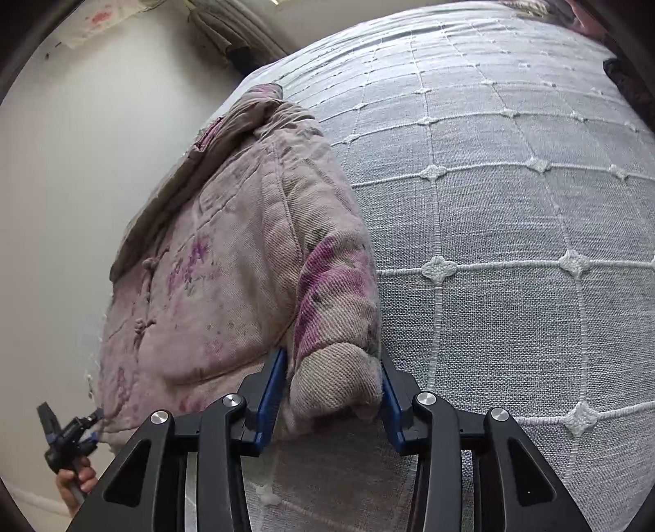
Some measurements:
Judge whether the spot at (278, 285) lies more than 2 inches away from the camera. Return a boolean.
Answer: True
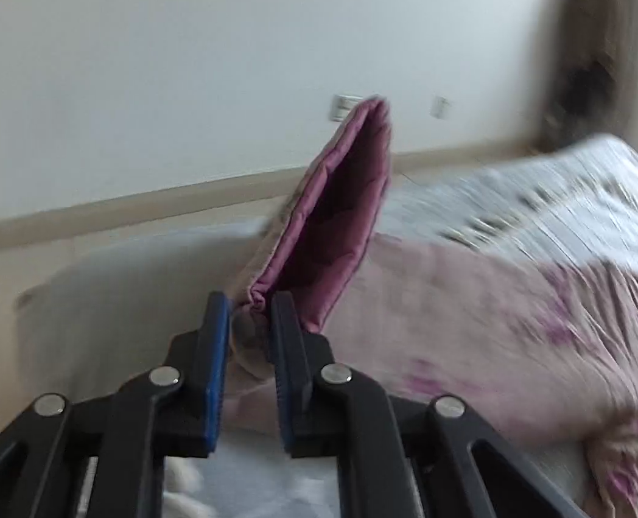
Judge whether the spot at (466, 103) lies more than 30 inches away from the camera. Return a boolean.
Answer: True
